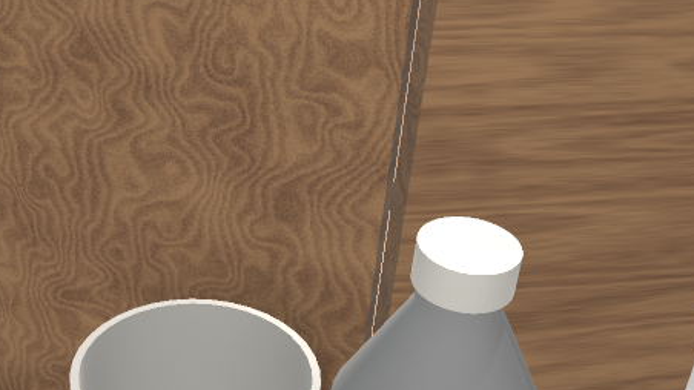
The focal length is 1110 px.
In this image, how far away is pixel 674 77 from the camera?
1.315 feet

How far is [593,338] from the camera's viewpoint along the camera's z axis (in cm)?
45.9

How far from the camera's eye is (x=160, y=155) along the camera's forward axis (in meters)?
0.424

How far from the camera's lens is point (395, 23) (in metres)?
0.372

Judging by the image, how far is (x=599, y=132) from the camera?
40.4 cm

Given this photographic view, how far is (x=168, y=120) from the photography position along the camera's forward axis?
0.415 metres

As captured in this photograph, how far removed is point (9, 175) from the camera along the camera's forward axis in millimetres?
450

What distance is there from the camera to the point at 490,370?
317 millimetres

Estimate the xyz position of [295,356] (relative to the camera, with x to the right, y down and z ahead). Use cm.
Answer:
(-1.9, 6.1, 41.8)

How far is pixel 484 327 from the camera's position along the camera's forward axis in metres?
0.315
